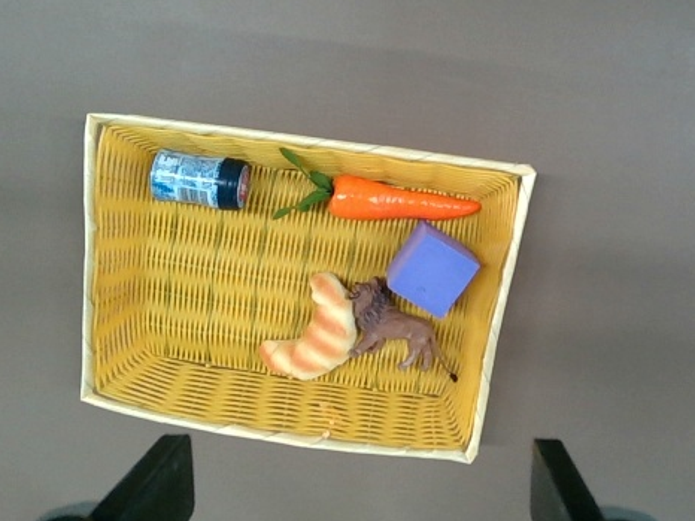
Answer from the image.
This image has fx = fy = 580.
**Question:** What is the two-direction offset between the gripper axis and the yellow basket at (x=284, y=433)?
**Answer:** left by 0.105 meters; down by 0.173 meters

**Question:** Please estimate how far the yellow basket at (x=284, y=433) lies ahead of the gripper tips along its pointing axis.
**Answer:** 0.381 meters

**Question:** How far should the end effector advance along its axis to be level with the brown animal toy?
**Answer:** 0.404 meters

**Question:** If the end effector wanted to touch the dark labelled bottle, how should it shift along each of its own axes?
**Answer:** left by 0.172 meters; up by 0.076 meters; forward by 0.366 meters

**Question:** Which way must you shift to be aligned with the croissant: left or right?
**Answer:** left

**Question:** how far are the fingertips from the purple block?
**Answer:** 0.370 meters

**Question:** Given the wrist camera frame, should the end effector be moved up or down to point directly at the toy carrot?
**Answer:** up

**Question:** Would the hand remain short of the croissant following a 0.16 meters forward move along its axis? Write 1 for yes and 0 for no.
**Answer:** 1

